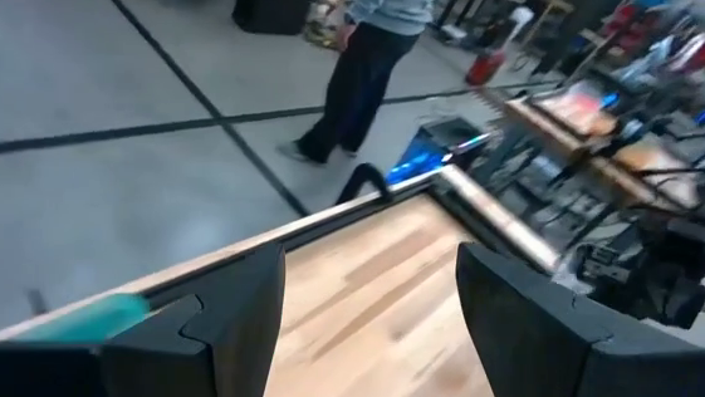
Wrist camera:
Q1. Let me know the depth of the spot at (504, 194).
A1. Its depth is about 260.3 centimeters.

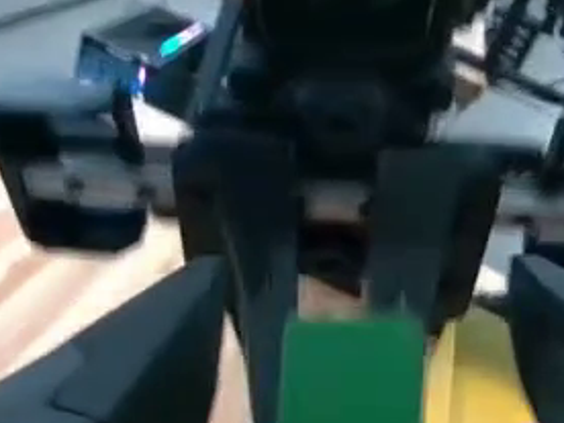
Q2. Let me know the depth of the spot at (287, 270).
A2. Its depth is about 14.7 centimeters.

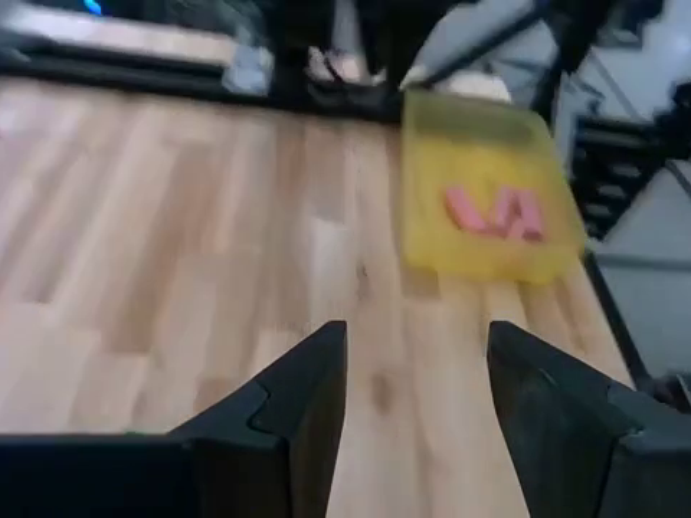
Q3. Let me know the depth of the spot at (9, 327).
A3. Its depth is about 40.0 centimeters.

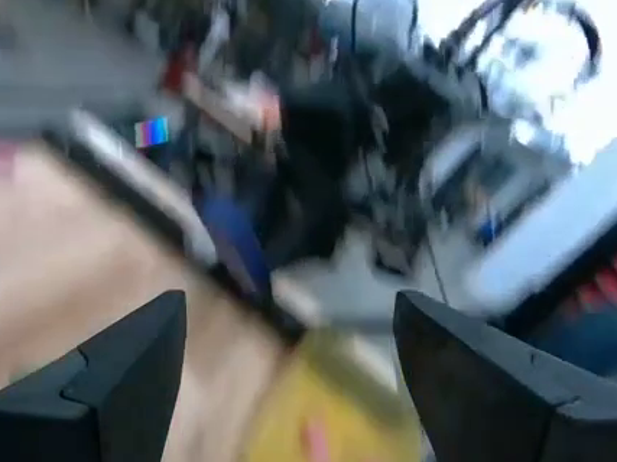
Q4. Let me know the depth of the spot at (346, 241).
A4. Its depth is about 32.1 centimeters.

